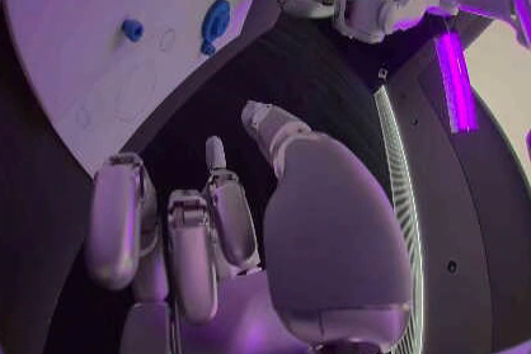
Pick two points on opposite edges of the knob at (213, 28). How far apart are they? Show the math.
True span ≈ 8.0 cm
Opposite edges: (203, 53), (225, 0)
Apparent span = √((225 − 203)² + (53 − 0)²) = 57 px
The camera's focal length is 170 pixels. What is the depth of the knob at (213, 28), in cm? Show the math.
Distance from the camera = focal length × true span / apparent span = 170 × 8.0 / 57 = 23.9 cm
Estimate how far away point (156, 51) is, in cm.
16.1
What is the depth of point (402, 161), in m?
1.893
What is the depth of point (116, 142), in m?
0.175
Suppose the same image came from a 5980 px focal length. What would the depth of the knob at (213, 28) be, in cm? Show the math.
Distance from the camera = focal length × true span / apparent span = 5980 × 8.0 / 57 = 839.3 cm
